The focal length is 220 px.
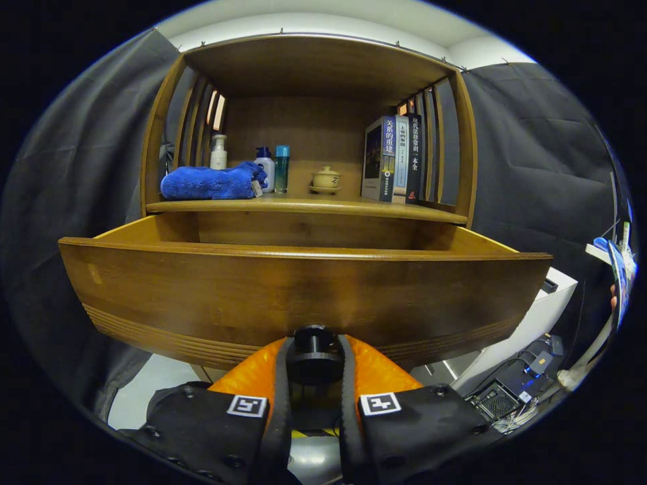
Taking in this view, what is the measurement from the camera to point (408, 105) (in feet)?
1.621

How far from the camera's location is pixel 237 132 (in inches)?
23.00

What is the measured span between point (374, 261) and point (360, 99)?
0.708m

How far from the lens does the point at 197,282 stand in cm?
14.0

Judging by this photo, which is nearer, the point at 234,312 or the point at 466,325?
the point at 234,312

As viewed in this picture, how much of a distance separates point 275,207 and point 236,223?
0.154m

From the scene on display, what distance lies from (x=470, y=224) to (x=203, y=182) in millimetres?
474

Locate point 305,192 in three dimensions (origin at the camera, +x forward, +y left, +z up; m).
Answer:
(0.667, 0.054, 0.179)

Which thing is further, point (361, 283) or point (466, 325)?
point (466, 325)

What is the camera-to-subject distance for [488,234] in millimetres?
1038

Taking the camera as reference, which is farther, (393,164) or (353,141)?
(353,141)

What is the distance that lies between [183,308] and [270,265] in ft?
0.291

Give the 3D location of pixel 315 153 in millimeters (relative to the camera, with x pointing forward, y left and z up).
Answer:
(632, 24, 317)

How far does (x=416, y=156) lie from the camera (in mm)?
469

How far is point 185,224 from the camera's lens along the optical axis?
0.378 m

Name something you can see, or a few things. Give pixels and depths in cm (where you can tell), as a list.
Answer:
- white pump bottle [218, 152]: 50.7 cm
- wooden countertop [311, 205]: 31.4 cm
- wooden drawer [304, 289]: 14.7 cm
- folded blue towel [209, 182]: 32.0 cm
- small lidded cup [325, 179]: 56.7 cm
- white box [543, 310]

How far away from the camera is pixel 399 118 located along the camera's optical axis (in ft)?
1.426

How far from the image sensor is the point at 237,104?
548mm
